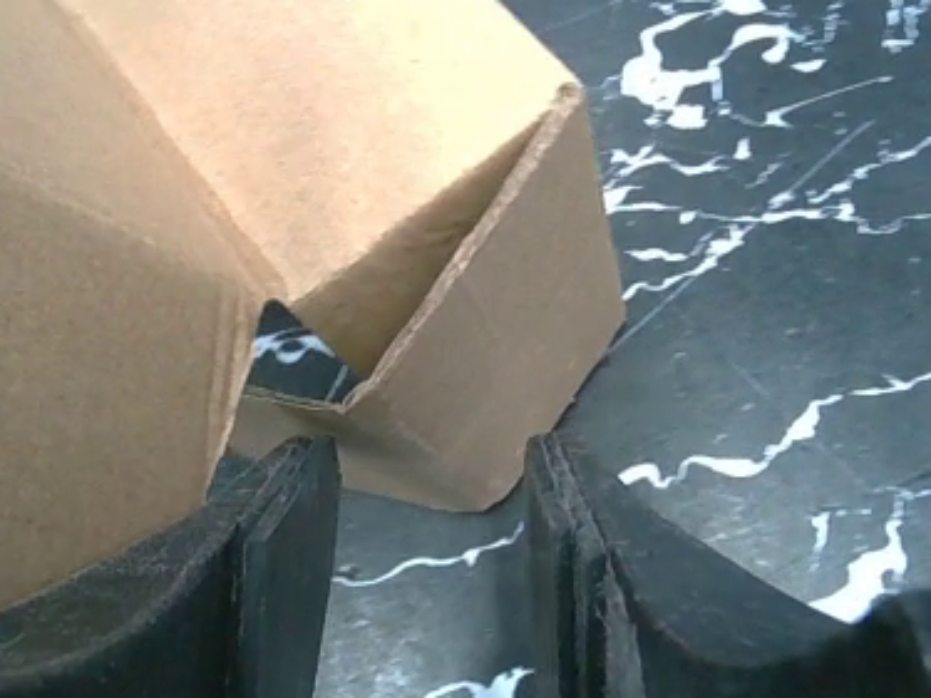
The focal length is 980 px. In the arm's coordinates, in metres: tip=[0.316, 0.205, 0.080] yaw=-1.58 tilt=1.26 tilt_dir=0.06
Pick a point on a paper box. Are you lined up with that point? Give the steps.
Paper box: pixel (3, 115)
Going straight down, the gripper lands at: (462, 501)
Offset right in the picture ≈ -0.031 m
Offset up in the picture ≈ 0.023 m
Picture right, in the arm's axes = (cos(yaw), sin(yaw)) = (cos(-1.58), sin(-1.58)) = (-0.009, -1.000)
Picture up, in the arm's axes = (-sin(yaw), cos(yaw)) = (1.000, -0.009)
Move = offset right * picture right + offset up * picture up = -0.031 * (-0.009, -1.000) + 0.023 * (1.000, -0.009) = (0.023, 0.031) m
Target = tip + move = (0.316, 0.205) + (0.023, 0.031) = (0.339, 0.236) m
Length of the move = sqrt(0.023^2 + 0.031^2) = 0.039 m
Lined up (within 0.02 m)? 0.039 >= 0.02, so no
